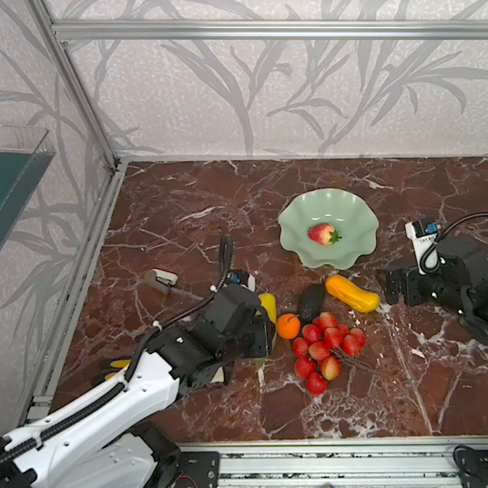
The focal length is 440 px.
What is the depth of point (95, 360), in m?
0.886
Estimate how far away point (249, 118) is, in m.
1.176
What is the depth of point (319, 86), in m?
1.110
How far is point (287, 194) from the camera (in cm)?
115.9
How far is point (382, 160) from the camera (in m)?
1.248
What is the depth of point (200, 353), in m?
0.586
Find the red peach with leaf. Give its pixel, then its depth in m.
(325, 235), 1.029 m
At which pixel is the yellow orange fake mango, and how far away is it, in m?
(365, 302), 0.924 m
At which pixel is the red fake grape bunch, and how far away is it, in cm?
(322, 344), 83.9 cm
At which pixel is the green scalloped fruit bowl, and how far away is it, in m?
(350, 216), 1.083 m
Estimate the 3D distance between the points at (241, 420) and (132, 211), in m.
0.583
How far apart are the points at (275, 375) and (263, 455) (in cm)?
13.7
